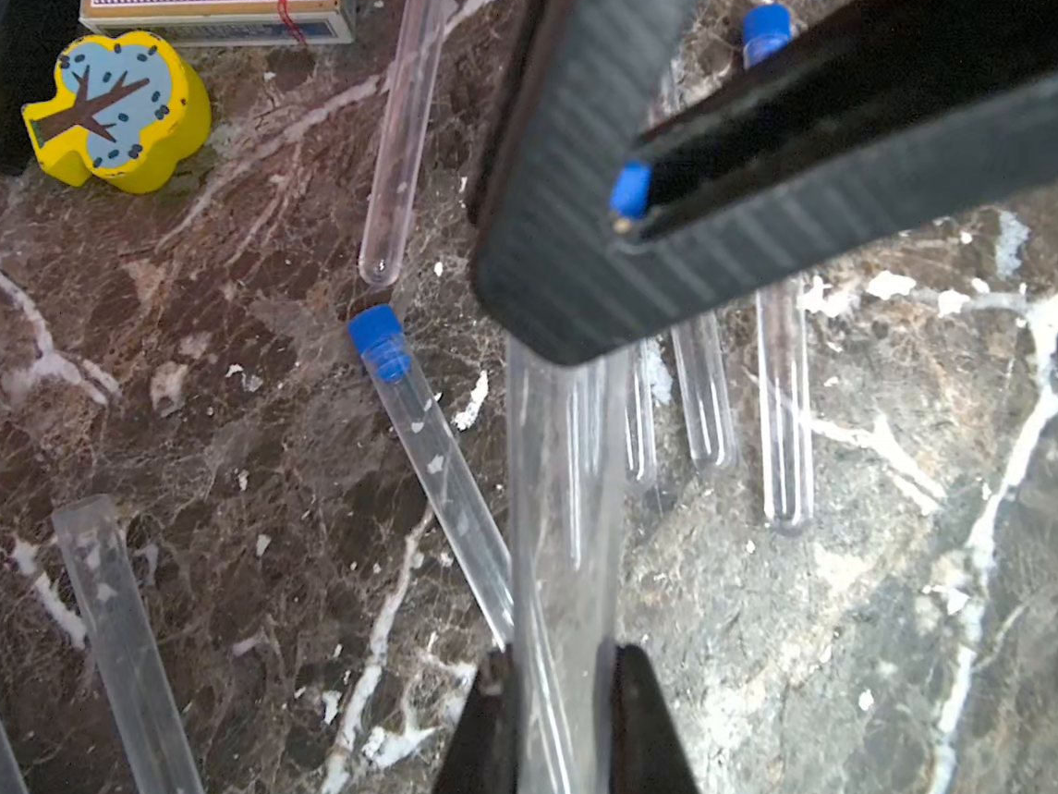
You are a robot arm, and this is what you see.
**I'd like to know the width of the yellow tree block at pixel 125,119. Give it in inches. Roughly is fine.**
2

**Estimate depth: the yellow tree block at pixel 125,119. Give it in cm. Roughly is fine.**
21

